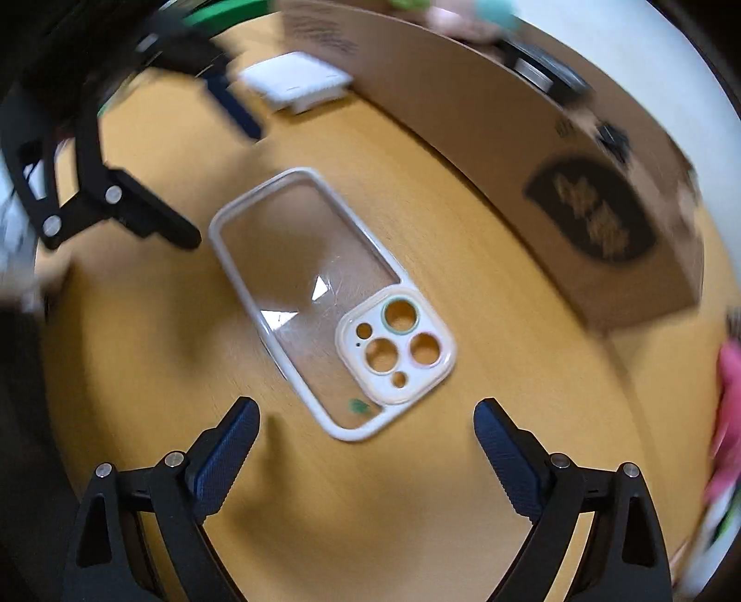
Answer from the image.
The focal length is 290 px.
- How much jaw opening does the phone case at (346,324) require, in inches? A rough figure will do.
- Roughly 4 inches
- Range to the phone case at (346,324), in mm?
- Roughly 155 millimeters
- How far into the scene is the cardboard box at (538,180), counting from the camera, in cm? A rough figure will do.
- Roughly 13 centimeters
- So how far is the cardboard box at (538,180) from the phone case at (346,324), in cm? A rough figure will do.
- Roughly 14 centimeters
